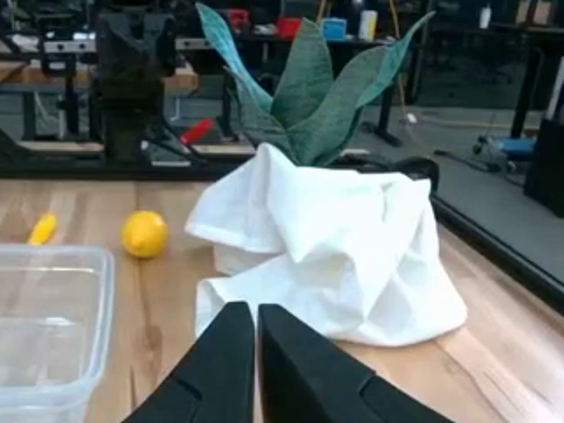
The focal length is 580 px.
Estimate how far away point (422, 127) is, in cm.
463.5
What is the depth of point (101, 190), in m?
0.686
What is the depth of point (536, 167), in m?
3.282
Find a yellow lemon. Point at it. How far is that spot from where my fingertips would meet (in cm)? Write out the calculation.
Where the fingertips would meet: pixel (269, 328), depth ~ 10.9 cm
Yellow lemon: pixel (143, 229), depth ~ 51.3 cm
Ahead = object depth - fingertip depth = 51.3 - 10.9 = 40.4 cm
Right of the fingertips ~ -7.4 cm
Down from the fingertips ~ -2.0 cm
Straight-line distance = sqrt(ahead**2 + right**2 + down**2) = sqrt(40.4**2 + (-7.4)**2 + (-2.0)**2) = 41.1 cm
